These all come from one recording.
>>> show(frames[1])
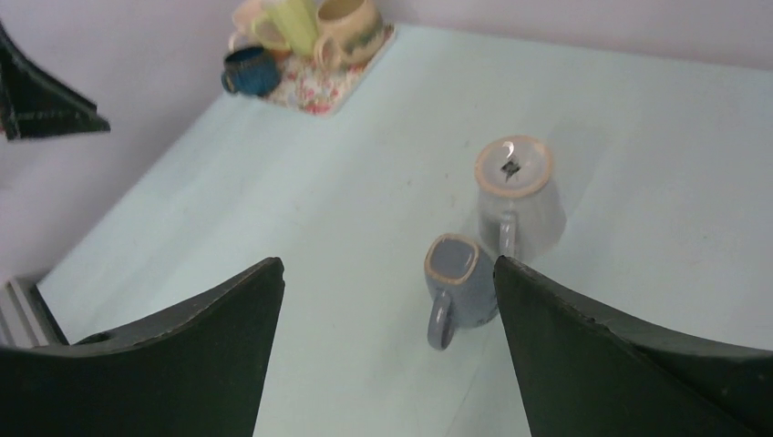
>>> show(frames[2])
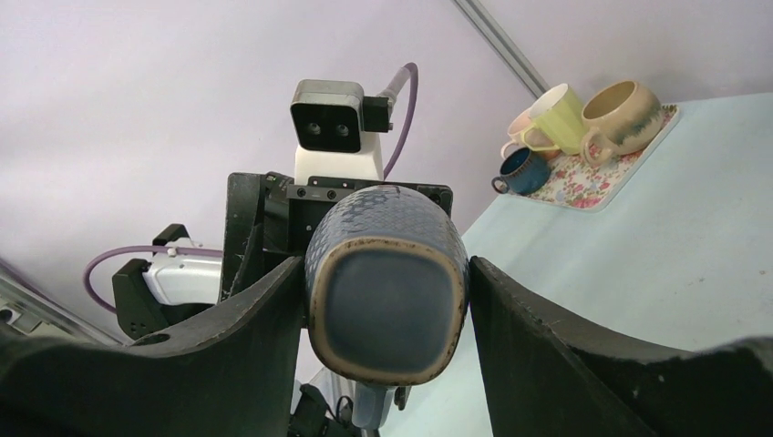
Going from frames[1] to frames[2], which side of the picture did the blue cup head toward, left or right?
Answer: right
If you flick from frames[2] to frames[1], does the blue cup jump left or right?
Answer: left
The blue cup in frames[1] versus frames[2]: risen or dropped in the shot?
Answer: risen
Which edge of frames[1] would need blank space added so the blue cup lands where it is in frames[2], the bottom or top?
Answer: top
